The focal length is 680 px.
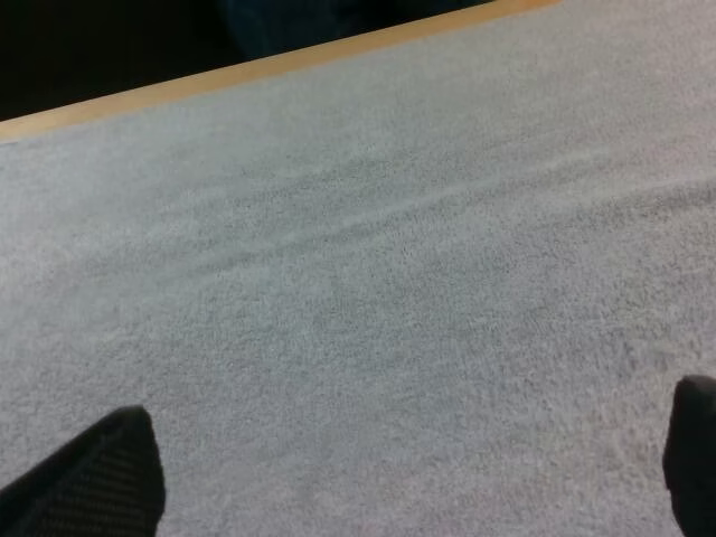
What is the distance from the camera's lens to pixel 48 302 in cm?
47.3

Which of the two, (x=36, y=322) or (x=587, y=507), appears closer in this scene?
(x=587, y=507)

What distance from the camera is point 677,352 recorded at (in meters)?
0.374

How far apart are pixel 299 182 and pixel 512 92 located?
0.204 metres

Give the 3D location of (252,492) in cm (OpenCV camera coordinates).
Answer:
(-6.1, 10.7, 34.7)

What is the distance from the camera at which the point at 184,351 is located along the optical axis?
1.392 ft

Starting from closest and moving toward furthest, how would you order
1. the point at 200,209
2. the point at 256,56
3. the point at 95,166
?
the point at 200,209, the point at 95,166, the point at 256,56

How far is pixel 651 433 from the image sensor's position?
34.1 cm

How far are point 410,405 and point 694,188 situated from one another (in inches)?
10.18

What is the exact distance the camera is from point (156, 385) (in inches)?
16.03

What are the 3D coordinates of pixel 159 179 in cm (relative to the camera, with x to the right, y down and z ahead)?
(-17.5, -8.3, 56.4)

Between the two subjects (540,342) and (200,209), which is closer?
(540,342)

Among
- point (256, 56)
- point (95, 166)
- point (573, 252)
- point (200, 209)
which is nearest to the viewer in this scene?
point (573, 252)

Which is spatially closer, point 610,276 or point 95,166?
point 610,276

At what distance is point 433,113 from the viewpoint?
0.579m

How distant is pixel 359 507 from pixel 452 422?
0.066m

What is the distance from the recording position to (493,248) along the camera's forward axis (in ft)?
1.484

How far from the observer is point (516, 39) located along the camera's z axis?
2.138 feet

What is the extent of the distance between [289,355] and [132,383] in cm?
9.5

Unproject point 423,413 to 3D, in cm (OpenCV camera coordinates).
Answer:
(2.8, 7.2, 36.8)

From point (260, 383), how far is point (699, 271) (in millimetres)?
272

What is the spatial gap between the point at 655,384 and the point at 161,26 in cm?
77.6

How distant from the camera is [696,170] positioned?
1.586ft
